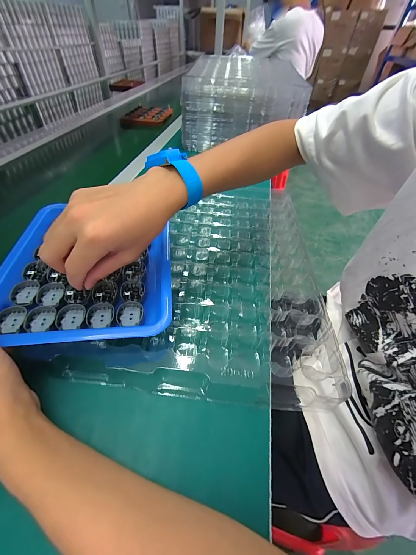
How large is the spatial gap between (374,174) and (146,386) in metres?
0.338

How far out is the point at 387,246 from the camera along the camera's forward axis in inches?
10.37

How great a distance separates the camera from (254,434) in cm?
20.7

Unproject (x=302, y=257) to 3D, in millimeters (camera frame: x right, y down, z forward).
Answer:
(213, -47, 535)

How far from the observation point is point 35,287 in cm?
24.1

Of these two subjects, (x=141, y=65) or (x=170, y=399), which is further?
(x=141, y=65)

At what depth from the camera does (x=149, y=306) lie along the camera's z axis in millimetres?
240

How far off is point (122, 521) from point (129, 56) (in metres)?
2.334

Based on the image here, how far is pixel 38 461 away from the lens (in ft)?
0.473

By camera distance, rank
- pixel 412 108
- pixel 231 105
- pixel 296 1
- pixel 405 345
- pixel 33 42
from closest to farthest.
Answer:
1. pixel 412 108
2. pixel 405 345
3. pixel 231 105
4. pixel 33 42
5. pixel 296 1

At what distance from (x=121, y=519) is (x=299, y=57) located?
6.976 ft

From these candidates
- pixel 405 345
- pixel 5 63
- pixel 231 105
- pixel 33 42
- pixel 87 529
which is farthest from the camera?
pixel 33 42

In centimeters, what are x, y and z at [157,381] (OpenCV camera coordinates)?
(-4.8, 9.7, 22.4)

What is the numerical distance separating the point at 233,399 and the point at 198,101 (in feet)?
2.028

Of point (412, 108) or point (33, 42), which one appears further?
point (33, 42)

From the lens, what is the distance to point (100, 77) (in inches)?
51.79

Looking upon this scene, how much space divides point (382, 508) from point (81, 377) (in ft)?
1.175

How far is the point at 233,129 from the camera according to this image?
0.578 m

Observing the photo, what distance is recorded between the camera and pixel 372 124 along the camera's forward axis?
8.95 inches

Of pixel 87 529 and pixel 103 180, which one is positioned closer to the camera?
pixel 87 529

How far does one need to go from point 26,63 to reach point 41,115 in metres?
0.178

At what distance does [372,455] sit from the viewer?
11.26 inches

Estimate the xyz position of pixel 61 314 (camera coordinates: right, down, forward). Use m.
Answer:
(-0.142, 0.035, 0.222)
